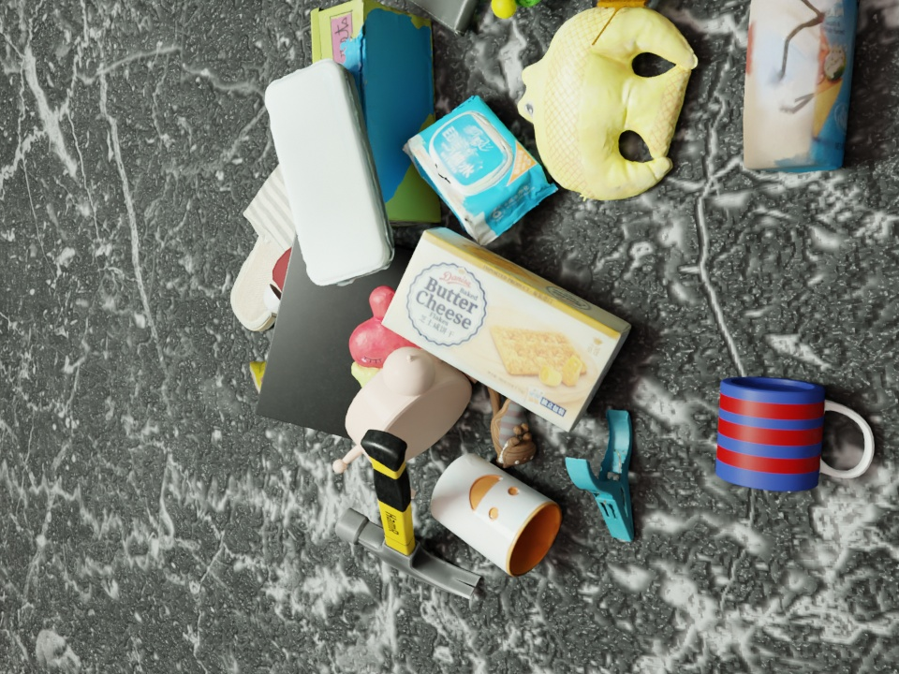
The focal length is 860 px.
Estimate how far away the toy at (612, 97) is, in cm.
76.1
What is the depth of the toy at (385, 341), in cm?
90.6
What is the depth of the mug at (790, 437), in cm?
67.1
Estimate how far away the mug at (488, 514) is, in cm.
85.6
